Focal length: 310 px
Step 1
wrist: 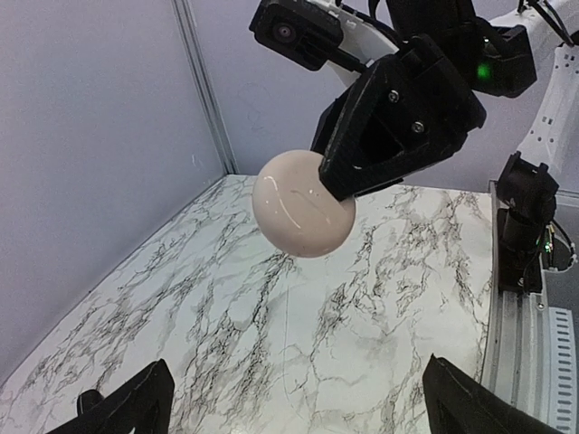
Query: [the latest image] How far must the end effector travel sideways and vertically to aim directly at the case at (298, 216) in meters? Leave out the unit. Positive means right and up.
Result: [+0.000, +0.038]
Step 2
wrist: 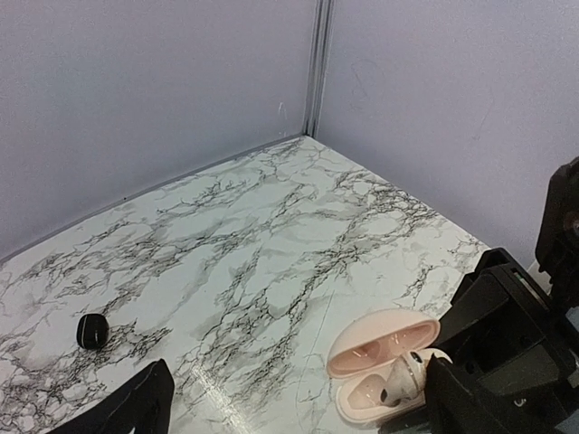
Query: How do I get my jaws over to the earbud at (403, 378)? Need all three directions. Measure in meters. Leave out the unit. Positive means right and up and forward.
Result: [+0.038, -0.004, +0.002]
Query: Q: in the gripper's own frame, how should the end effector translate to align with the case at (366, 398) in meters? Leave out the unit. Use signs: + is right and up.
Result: [+0.026, -0.016]
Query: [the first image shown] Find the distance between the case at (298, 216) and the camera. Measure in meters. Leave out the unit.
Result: 0.125
